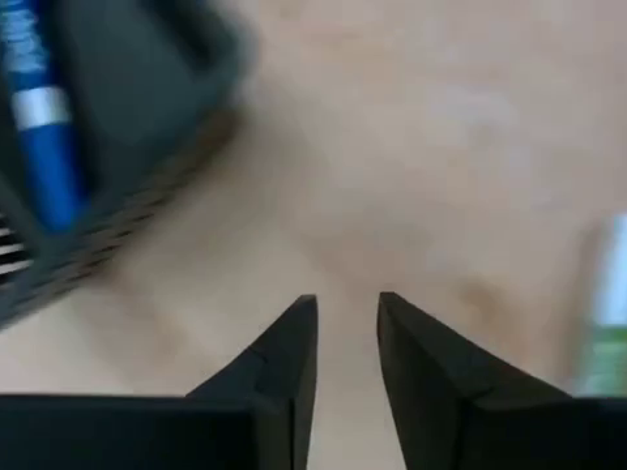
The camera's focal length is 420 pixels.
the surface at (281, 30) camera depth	134 mm
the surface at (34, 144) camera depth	137 mm
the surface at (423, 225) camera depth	130 mm
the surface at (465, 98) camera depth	128 mm
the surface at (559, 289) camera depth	125 mm
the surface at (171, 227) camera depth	141 mm
